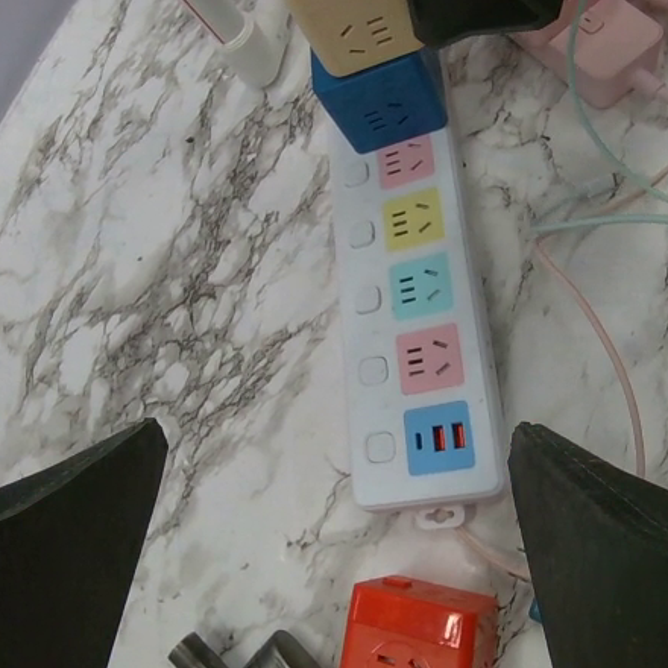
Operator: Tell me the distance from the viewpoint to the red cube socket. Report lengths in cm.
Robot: 25.4 cm.
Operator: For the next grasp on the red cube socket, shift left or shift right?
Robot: Right.
